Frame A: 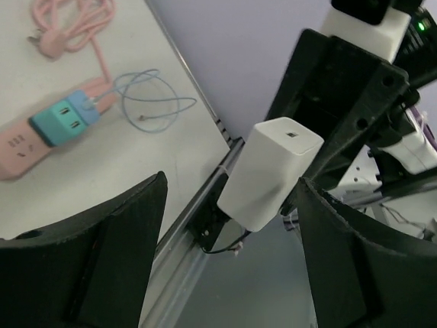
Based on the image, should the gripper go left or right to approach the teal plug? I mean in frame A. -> left
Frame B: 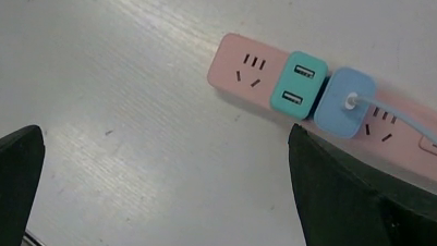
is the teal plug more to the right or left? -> right
